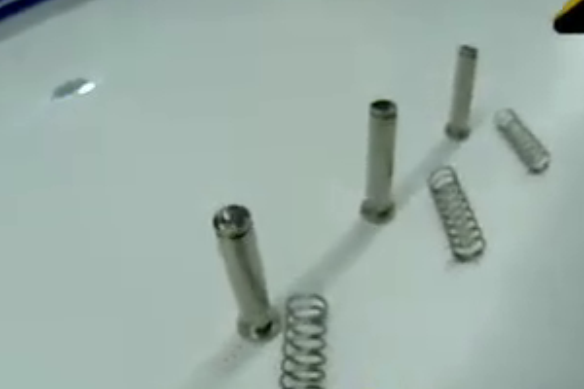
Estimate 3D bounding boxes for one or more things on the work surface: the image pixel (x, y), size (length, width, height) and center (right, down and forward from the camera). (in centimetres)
metal pin: [232, 224], [1.4, 1.0, 5.8], [-1.5, 3.0, 13.5] cm

